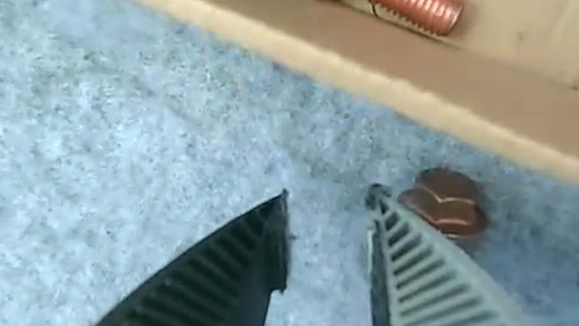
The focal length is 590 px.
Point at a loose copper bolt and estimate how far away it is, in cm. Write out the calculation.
Position in the image: (443, 199)
Edges: (417, 177), (485, 225)
Apparent size = √((485 - 417)² + (225 - 177)²) = 83 px
True size ≈ 1.8 cm
Distance from the camera = focal length × true size / apparent size = 590 × 1.8 / 83 = 12.8 cm
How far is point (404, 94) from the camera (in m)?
0.086
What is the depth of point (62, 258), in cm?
16.6
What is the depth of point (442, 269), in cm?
10.1
